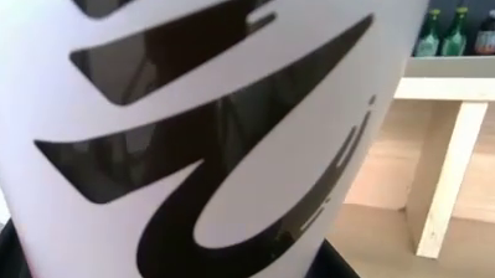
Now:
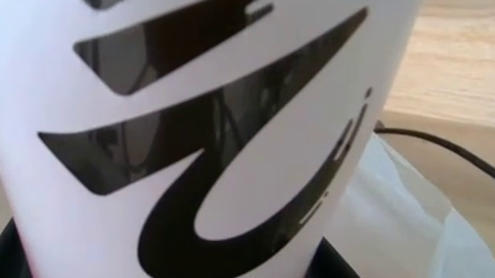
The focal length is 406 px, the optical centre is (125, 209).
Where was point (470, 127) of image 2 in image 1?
hidden
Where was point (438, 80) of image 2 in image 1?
hidden
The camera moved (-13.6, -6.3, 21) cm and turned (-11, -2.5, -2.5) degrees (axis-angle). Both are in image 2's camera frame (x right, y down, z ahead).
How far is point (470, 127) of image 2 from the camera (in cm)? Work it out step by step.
In image 1: hidden, so can't triangulate
Depth ≈ 34.6 cm
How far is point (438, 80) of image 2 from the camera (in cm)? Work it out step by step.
In image 1: hidden, so can't triangulate
Depth ≈ 34.0 cm
